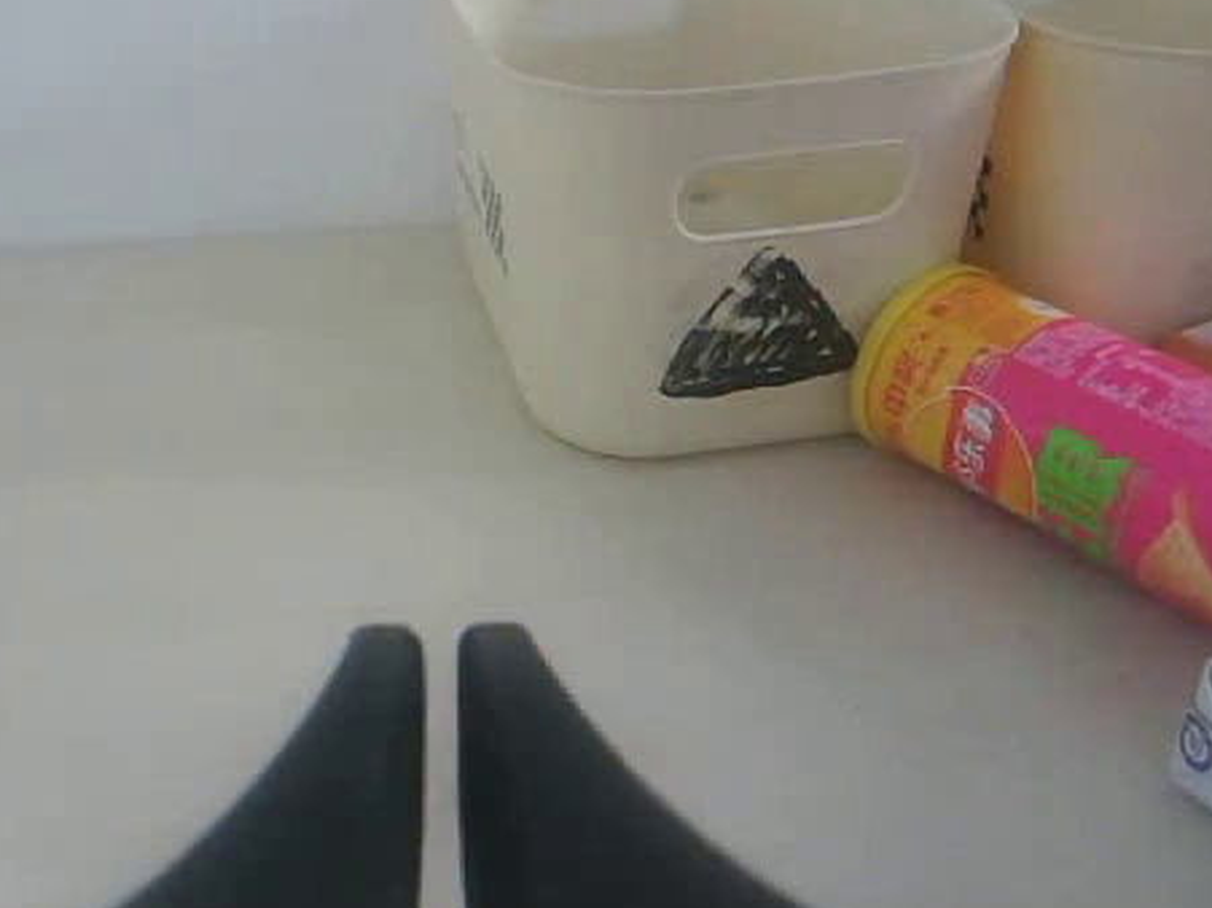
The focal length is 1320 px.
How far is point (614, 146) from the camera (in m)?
0.419
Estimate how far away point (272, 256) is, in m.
0.665
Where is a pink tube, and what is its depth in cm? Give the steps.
Location: (1111, 460)
Edges: (1059, 535), (1161, 352)
Size in the image = √((1161 − 1059)² + (535 − 352)²) = 210 px
Physical size ≈ 6.3 cm
Depth = focal length × physical size / size in the image = 1320 × 6.3 / 210 = 39.6 cm
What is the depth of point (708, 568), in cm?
43.9
